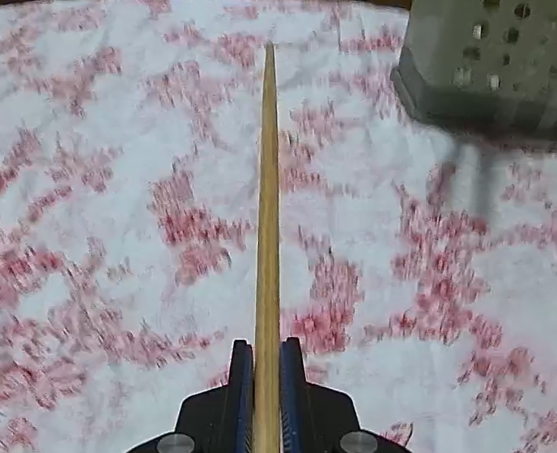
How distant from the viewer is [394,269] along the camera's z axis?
171 mm

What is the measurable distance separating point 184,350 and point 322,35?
0.230m

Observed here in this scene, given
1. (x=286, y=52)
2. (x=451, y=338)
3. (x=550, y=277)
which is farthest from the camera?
(x=286, y=52)

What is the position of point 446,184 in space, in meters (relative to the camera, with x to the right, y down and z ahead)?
(0.077, -0.019, 0.205)

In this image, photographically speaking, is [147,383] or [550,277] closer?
[147,383]

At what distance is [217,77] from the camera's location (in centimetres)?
24.5

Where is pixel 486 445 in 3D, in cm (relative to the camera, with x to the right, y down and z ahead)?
(6.7, 6.9, 12.7)

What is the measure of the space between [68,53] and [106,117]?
0.266 feet

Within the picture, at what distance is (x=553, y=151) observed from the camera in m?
0.237

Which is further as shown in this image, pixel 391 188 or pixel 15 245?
pixel 391 188

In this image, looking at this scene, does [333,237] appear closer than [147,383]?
No

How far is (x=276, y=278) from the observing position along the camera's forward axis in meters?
0.144

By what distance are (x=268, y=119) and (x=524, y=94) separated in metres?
0.142

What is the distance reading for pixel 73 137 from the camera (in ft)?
0.667

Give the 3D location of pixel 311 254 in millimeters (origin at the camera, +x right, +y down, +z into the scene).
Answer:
(12, 10, 172)

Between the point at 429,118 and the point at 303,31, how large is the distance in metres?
0.111

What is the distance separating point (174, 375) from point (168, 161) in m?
0.098

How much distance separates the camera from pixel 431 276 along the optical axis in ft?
0.557

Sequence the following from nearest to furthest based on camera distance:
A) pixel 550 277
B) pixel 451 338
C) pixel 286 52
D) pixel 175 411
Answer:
pixel 175 411, pixel 451 338, pixel 550 277, pixel 286 52

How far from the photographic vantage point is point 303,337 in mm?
149

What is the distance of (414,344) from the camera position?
15.0 cm

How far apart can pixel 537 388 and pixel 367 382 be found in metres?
0.064

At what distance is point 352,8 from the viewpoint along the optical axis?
32.8 centimetres
